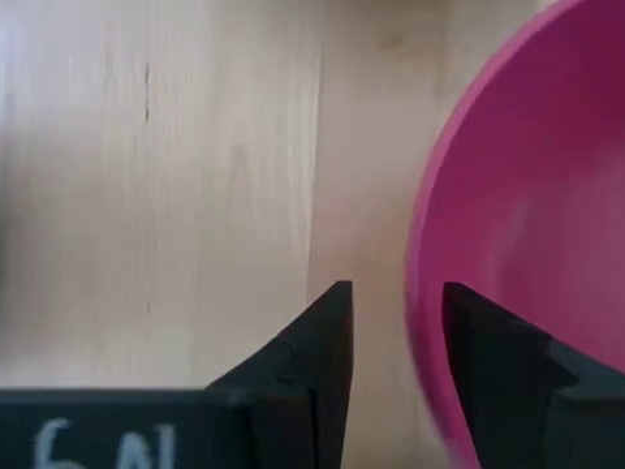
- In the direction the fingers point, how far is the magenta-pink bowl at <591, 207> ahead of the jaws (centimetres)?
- 4.2 centimetres
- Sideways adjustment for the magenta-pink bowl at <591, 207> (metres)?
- right by 0.073 metres
